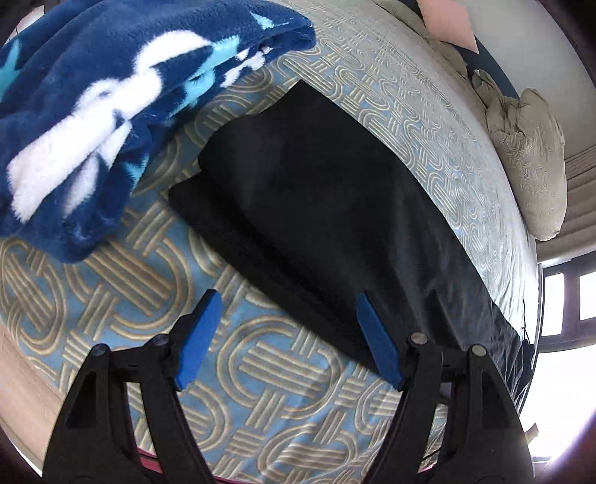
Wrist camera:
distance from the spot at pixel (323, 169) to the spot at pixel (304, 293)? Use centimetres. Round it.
About 9 centimetres
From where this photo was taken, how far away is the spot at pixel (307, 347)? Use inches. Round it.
About 6 inches
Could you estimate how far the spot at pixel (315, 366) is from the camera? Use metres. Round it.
About 0.14 metres
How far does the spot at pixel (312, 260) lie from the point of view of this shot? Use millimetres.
About 144 millimetres
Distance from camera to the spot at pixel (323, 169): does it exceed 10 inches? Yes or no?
No
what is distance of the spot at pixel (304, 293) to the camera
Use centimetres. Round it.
About 15 centimetres
